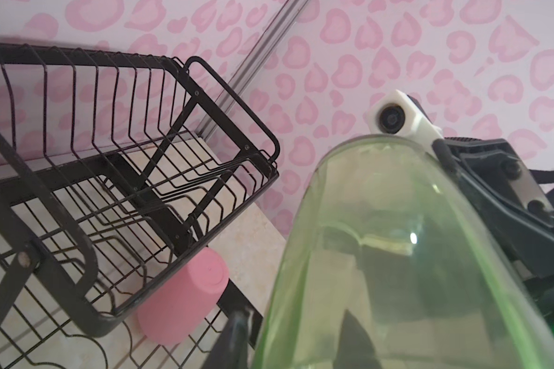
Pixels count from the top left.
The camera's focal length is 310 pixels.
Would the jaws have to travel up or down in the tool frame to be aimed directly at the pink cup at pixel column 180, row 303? For pointing at the pink cup at pixel column 180, row 303, the required vertical shift in the end effector's frame is down.
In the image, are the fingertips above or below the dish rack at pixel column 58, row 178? The fingertips appear below the dish rack at pixel column 58, row 178 in the image.
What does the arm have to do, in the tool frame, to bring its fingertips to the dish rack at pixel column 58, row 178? Move the gripper 30.3 cm left, 13.2 cm down and 30.3 cm forward.
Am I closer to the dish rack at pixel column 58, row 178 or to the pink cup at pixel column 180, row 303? My pick is the pink cup.
